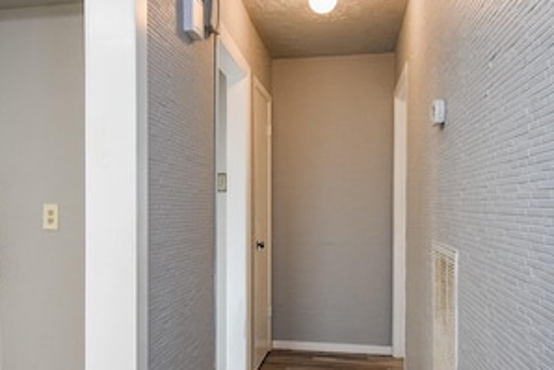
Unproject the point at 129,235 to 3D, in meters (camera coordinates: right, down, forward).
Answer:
(-0.44, 0.15, 1.42)

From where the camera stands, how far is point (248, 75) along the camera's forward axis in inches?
125

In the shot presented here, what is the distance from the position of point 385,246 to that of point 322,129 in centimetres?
108

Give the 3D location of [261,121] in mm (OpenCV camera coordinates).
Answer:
(-127, -455, 3638)

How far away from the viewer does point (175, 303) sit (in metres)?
1.77

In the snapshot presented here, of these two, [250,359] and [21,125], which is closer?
[21,125]

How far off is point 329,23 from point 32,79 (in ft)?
6.28

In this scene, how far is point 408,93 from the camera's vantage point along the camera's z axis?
2.95m

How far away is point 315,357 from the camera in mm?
3835

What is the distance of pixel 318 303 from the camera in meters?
4.05

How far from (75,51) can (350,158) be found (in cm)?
238

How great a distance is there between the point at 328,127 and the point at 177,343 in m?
2.66

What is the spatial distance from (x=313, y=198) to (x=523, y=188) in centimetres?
309

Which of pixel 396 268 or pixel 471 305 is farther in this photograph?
pixel 396 268

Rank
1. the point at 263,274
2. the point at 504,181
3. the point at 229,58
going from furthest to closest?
the point at 263,274, the point at 229,58, the point at 504,181

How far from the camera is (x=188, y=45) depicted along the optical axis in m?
1.97

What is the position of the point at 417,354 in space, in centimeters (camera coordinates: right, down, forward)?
(71, 87, 253)

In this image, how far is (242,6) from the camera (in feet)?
9.83

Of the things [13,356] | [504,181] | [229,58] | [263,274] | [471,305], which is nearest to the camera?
[504,181]

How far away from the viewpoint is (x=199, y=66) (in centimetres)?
211

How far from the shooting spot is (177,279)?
1791mm

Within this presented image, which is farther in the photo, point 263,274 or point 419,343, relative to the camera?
point 263,274

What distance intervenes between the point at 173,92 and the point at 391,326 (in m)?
2.92
